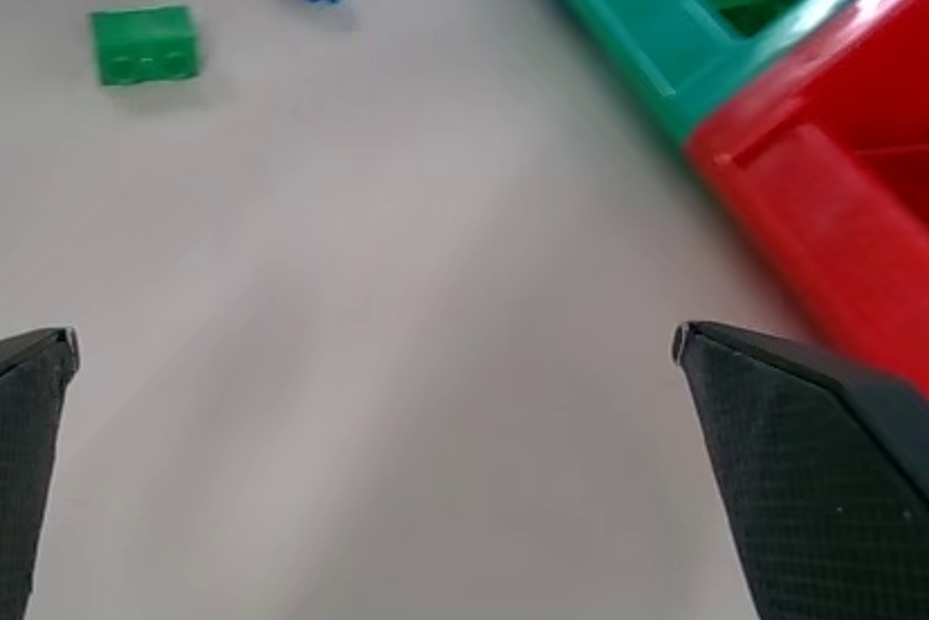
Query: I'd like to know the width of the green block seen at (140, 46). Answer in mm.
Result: 30 mm
